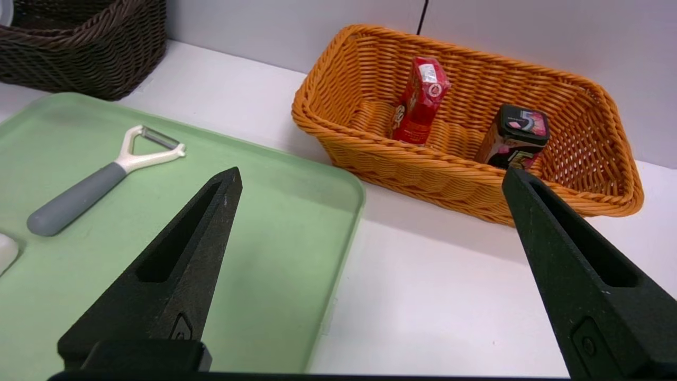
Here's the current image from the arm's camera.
Along the viewing direction, how far away is pixel (539, 30)?
[A] 354 mm [B] 542 mm
Answer:
[A] 354 mm
Along the viewing direction, how far away is pixel (113, 167)?
[A] 320 mm [B] 176 mm [C] 97 mm
Answer:
[A] 320 mm
Along the viewing direction, how far away is pixel (92, 163)?
[A] 605 mm [B] 342 mm
Answer:
[B] 342 mm
Along the viewing direction, how far away is pixel (160, 147)?
[A] 140 mm [B] 225 mm [C] 87 mm [D] 363 mm
Answer:
[D] 363 mm
Along the viewing direction, how far away is pixel (483, 346)?
[A] 586 mm [B] 272 mm
Answer:
[B] 272 mm
Along the viewing direction, how far away is pixel (612, 309)?
[A] 23 mm [B] 48 mm [C] 33 mm [D] 69 mm
Answer:
[D] 69 mm
Tell me the distance from the viewpoint to pixel (391, 238).
[A] 328 mm [B] 518 mm
Answer:
[A] 328 mm
